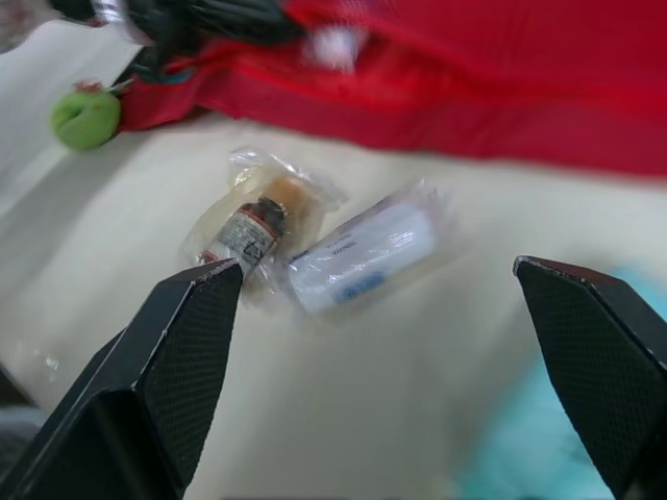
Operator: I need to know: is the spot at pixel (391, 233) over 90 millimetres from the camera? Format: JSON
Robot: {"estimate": true}
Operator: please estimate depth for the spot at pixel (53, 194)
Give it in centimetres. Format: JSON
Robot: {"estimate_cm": 31.4}
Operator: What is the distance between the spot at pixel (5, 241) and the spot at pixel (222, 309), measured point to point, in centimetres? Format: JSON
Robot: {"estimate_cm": 30.8}
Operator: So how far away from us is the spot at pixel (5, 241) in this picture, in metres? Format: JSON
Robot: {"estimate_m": 0.300}
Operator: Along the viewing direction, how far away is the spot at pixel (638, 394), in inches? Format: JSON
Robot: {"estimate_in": 2.4}
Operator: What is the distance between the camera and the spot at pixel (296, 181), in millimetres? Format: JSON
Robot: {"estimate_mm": 232}
